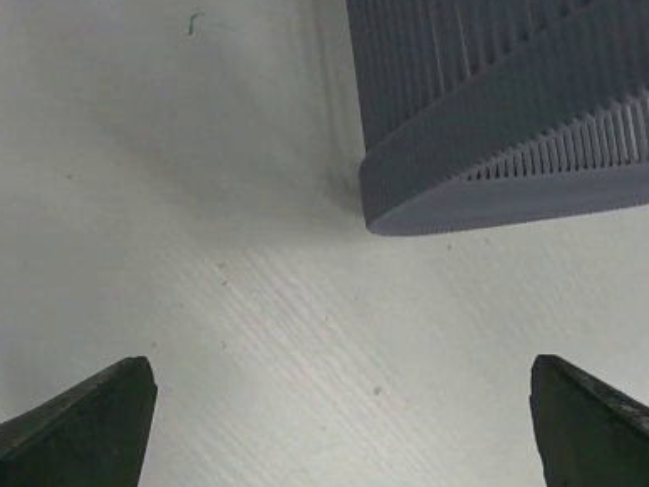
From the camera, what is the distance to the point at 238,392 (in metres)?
0.24

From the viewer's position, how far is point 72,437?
0.10 meters

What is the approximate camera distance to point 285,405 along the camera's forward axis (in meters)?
0.25

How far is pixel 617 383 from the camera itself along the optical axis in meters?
0.31

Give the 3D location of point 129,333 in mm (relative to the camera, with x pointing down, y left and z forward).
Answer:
(31, 68, 229)

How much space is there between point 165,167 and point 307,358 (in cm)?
8.9

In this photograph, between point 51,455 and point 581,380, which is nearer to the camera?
point 51,455

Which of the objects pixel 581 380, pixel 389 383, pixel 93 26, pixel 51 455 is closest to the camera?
pixel 51 455

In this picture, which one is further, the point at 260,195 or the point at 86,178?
the point at 260,195

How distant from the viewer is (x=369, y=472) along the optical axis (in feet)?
0.85

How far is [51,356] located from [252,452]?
0.08 metres

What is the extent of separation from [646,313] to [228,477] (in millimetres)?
226

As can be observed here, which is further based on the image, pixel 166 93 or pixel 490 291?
pixel 490 291

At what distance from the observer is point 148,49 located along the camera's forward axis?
24.3 centimetres

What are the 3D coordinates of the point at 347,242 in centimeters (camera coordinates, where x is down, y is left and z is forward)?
(0.0, -1.0, 26.5)

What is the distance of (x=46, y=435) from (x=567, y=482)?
0.302 ft

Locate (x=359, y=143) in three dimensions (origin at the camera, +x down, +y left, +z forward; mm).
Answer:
(-41, -15, 272)

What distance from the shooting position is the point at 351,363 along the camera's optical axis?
0.853 feet

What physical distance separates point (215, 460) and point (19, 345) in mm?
78

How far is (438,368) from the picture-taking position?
27.5 centimetres

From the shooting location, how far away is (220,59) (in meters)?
0.25

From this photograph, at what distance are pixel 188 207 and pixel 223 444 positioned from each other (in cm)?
8.7

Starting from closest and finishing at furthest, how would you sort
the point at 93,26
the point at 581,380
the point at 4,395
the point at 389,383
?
the point at 581,380 → the point at 4,395 → the point at 93,26 → the point at 389,383
